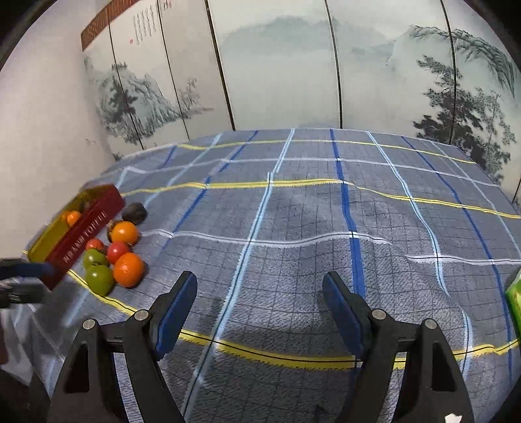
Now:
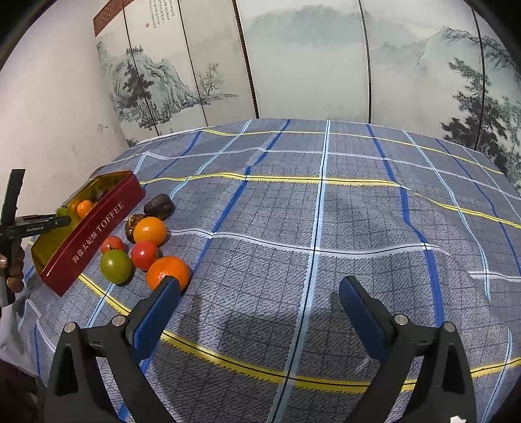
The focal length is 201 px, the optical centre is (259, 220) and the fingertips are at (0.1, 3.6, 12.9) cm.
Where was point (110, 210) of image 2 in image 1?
[95, 218]
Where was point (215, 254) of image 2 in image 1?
[171, 248]
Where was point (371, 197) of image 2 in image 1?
[312, 194]
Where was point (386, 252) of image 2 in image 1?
[313, 240]
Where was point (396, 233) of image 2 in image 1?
[325, 224]
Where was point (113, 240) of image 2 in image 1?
[96, 242]
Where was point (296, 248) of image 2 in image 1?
[235, 240]
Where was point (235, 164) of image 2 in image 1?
[200, 175]
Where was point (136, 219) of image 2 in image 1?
[115, 224]
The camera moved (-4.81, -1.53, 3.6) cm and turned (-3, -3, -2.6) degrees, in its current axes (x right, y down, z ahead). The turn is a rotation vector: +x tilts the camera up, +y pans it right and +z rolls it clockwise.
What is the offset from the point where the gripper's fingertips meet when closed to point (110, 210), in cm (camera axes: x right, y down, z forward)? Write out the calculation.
In image 1: (95, 218)
Lens distortion: too large to triangulate
Estimated depth ≈ 24.0 cm
Right of the camera ≈ -22.3 cm
Down from the camera ≈ -1.6 cm
From the fingertips = (right, down, depth) - fingertips = (-22.3, -1.6, 24.0) - (0.1, 3.6, 12.9) = (-22.4, -5.2, 11.1) cm
Is that point where the fingertips would close? no
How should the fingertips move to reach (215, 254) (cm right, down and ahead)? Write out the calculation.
In image 1: (171, 248)
Lens distortion: too large to triangulate
Estimated depth ≈ 18.2 cm
Right of the camera ≈ -4.1 cm
Down from the camera ≈ 3.2 cm
From the fingertips = (right, down, depth) - fingertips = (-4.1, 3.2, 18.2) - (0.1, 3.6, 12.9) = (-4.2, -0.4, 5.3) cm
Is that point where the fingertips would close? no
